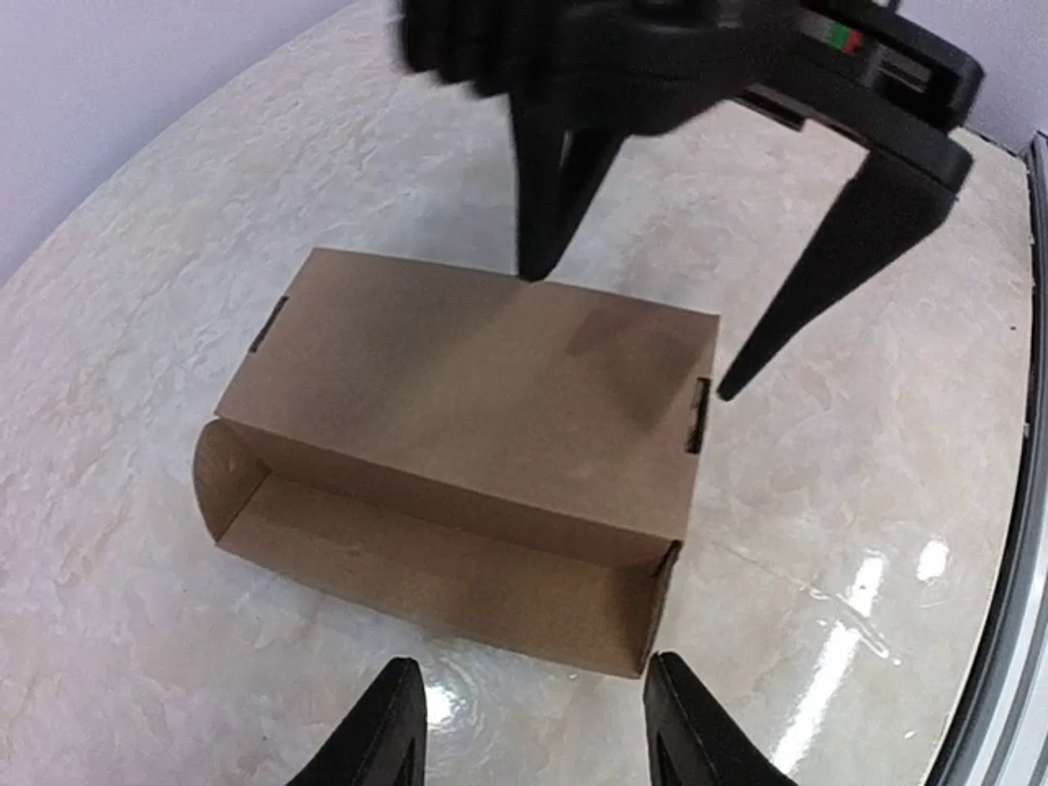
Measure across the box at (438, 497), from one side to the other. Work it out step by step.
Actual span ≈ 13.7 cm
Edge pixels: (413, 619), (487, 273)
Span in the image = √((487 − 413)² + (619 − 273)²) = 354 px
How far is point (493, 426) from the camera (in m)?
0.195
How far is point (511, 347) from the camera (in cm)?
21.1
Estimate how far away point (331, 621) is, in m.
0.216
